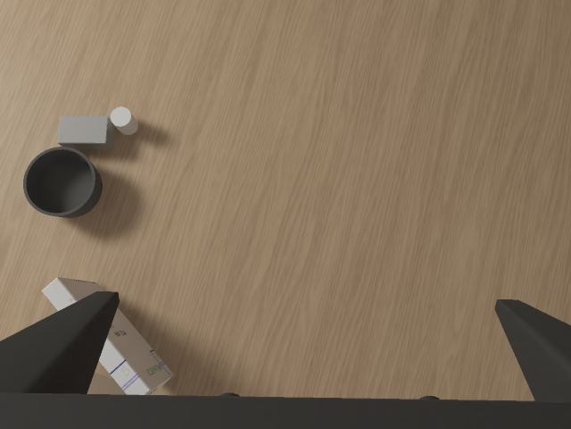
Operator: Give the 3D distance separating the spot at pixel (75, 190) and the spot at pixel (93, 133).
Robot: 2.1in
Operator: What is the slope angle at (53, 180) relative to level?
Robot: 0 deg
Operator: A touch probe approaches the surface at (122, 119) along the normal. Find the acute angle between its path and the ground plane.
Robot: 89 deg
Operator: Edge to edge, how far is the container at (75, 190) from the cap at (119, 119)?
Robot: 1.4in
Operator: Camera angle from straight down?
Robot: 11 deg
